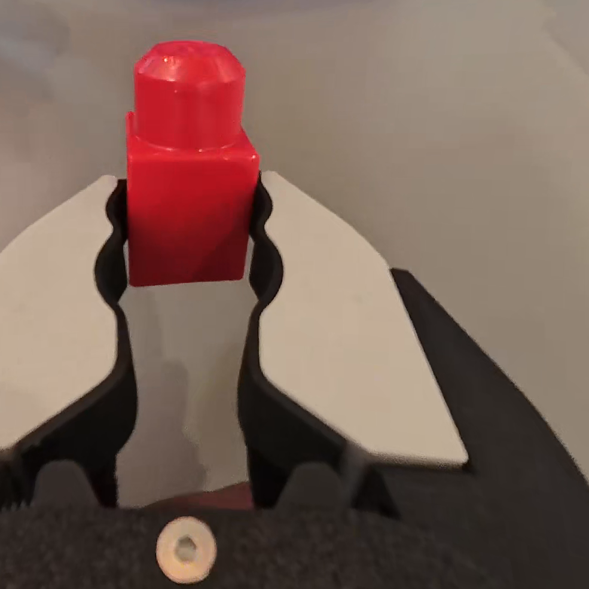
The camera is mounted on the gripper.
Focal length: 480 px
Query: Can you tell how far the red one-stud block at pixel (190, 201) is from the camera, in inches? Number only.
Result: 4.4
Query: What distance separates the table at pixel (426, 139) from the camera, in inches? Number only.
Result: 12.0
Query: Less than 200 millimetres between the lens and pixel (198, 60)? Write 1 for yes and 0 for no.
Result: 1
